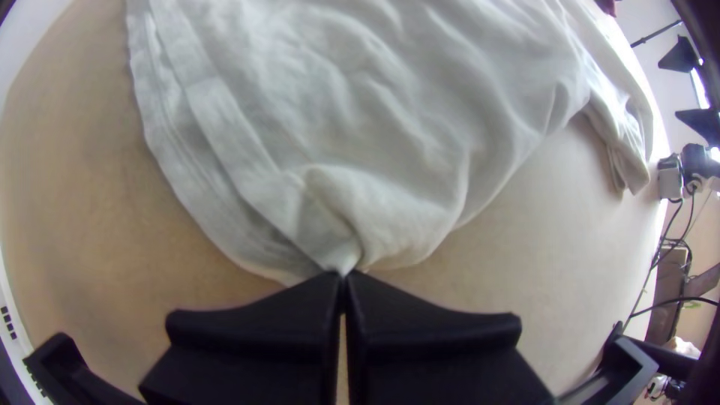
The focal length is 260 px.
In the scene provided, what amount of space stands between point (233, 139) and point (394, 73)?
86 millimetres

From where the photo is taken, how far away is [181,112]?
0.109 m

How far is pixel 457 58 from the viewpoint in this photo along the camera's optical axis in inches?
4.62

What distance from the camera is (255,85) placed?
0.368 ft

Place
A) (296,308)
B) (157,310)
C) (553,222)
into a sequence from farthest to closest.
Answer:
(553,222) → (157,310) → (296,308)

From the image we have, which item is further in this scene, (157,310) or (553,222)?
(553,222)

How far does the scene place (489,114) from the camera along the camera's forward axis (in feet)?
0.389

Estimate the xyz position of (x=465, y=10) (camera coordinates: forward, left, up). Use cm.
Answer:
(12.0, -8.2, 13.1)

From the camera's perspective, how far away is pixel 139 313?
107 mm

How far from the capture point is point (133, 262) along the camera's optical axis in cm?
10.8

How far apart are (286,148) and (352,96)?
0.133 feet

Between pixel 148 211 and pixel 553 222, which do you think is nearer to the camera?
pixel 148 211

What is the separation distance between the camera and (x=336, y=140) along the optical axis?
0.116m

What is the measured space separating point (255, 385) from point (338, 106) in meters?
0.113

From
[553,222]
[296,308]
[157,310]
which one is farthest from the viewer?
[553,222]

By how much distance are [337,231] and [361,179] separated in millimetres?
25

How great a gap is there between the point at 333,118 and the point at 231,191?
0.190 feet

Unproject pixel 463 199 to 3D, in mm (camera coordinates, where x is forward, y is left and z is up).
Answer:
(118, -60, 4)

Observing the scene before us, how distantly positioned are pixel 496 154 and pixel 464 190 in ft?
0.101

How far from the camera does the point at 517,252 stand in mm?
129

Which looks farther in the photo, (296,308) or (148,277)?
(148,277)

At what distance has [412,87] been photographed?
11.9 cm

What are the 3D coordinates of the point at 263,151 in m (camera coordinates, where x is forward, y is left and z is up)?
(0.112, 0.035, 0.026)
